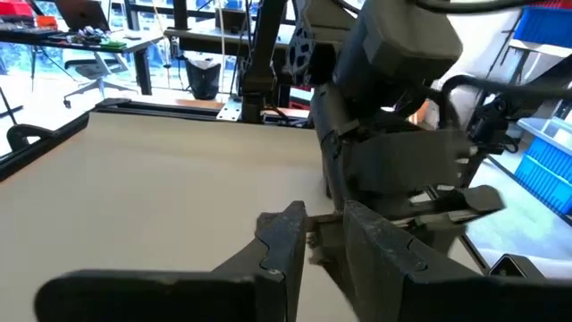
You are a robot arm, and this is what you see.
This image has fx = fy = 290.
Q1. For this image, is the camera closer to point <108, 139> or not, when compared with point <133, 29>? Answer in JSON.
A1. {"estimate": true}

Q2. Let me know the depth of point <212, 262>. Answer in millimetres. Answer in JSON.
A2. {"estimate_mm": 363}

Q3. Estimate depth: point <139, 235>. Answer in millimetres. Answer in JSON.
A3. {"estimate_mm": 388}

Q4. How far off is point <139, 235> from point <212, 262> (millimetres)? Answer in JSON.
A4. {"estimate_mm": 111}

Q5. Which one is more in the foreground, point <357, 269> or point <192, 95>? Answer in JSON.
A5. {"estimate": "point <357, 269>"}

Q6. How far from the camera would you say point <309, 160> is (millimetres)? Answer in JSON.
A6. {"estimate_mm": 611}

Q7. Any idea how far point <192, 95> is from point <357, 269> (millimetres)? Answer in JSON.
A7. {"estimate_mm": 3311}

